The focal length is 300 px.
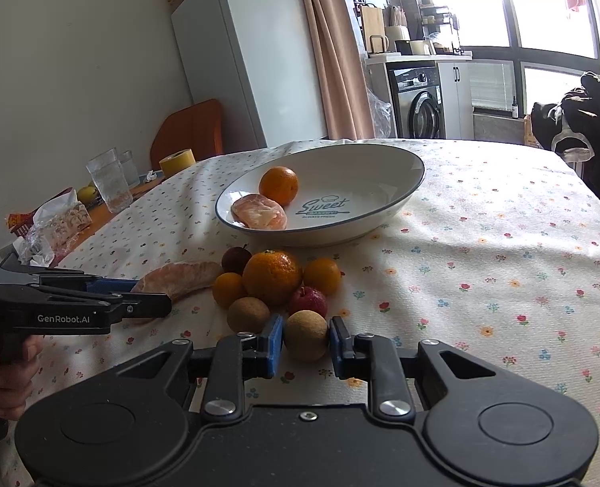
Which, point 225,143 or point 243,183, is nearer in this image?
point 243,183

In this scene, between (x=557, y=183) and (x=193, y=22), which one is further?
(x=193, y=22)

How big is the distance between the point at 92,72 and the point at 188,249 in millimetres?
1344

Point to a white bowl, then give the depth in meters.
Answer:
[379, 155], 0.325 meters

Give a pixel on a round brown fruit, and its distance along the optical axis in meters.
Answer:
(306, 334), 0.126 meters

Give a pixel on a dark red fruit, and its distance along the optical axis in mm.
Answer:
[236, 258], 232 mm

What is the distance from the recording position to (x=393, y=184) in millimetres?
290

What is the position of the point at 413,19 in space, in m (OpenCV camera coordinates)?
(1.030, -2.085, 2.027)

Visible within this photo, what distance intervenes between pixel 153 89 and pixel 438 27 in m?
2.431

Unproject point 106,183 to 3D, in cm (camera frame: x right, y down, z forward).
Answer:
(-39.6, -12.4, 50.6)

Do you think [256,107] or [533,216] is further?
[256,107]

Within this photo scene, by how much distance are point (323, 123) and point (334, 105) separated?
0.320ft

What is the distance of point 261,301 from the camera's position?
7.29 inches

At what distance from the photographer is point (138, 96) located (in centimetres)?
115.3

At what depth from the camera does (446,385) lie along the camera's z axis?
60 mm

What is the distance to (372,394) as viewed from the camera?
0.062 metres

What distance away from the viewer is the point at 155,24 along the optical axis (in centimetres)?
105.7

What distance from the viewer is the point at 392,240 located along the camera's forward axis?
23.4 cm

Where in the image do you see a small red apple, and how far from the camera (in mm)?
(308, 300), 177 mm

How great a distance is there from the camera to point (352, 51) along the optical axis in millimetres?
1117

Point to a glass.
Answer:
(110, 181)

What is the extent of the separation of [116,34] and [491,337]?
1.669 m
